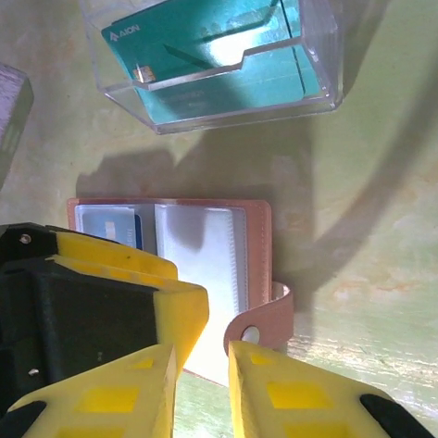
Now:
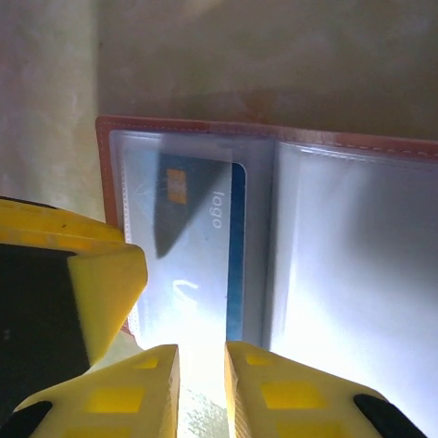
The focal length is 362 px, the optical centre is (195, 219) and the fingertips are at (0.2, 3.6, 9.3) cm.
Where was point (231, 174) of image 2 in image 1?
[133, 221]
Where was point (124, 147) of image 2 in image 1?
[83, 213]
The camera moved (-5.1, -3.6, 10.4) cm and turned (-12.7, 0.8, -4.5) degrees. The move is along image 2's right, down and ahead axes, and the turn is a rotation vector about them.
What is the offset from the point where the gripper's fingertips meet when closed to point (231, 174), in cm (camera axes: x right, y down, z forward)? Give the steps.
Match in image 1: (133, 221)
Lens distortion: small
Corrected for the turn = (133, 221) rotated by (12.7, -0.8, 4.5) degrees = (129, 134)
Disparity in x = 129 − 231 = -102 px
Pixels from centre = 129 − 195 = -66 px
Depth = (focal length × move right − pixels from centre × move ahead) ÷ disparity = (362 × (-5.1) − (-66) × 10.4) ÷ (-102) = (-1846.2 − (-686.4)) ÷ (-102) = -1159.8 ÷ (-102) = 11.4 cm
Right of the camera = (x − centre x) × depth ÷ focal length = (231 − 195) × 11.4 ÷ 362 = 1.1 cm
Down from the camera = (y − centre y) × depth ÷ focal length = (174 − 219) × 11.4 ÷ 362 = -1.4 cm
Offset = (right, down, depth) − fingertips = (1.1, -1.4, 11.4) − (0.2, 3.6, 9.3) = (0.9, -5.0, 2.1) cm
Between the fingers? no
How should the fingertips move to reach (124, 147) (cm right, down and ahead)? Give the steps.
Match in image 1: (83, 213)
Lens distortion: small
Corrected for the turn = (83, 213) rotated by (12.7, -0.8, 4.5) degrees = (78, 121)
Disparity in x = 78 − 124 = -46 px
Pixels from centre = 78 − 195 = -117 px
Depth = (focal length × move right − pixels from centre × move ahead) ÷ disparity = (362 × (-5.1) − (-117) × 10.4) ÷ (-46) = (-1846.2 − (-1216.8)) ÷ (-46) = -629.4 ÷ (-46) = 13.7 cm
Right of the camera = (x − centre x) × depth ÷ focal length = (124 − 195) × 13.7 ÷ 362 = -2.7 cm
Down from the camera = (y − centre y) × depth ÷ focal length = (147 − 219) × 13.7 ÷ 362 = -2.7 cm
Offset = (right, down, depth) − fingertips = (-2.7, -2.7, 13.7) − (0.2, 3.6, 9.3) = (-2.9, -6.3, 4.4) cm
Between the fingers? no
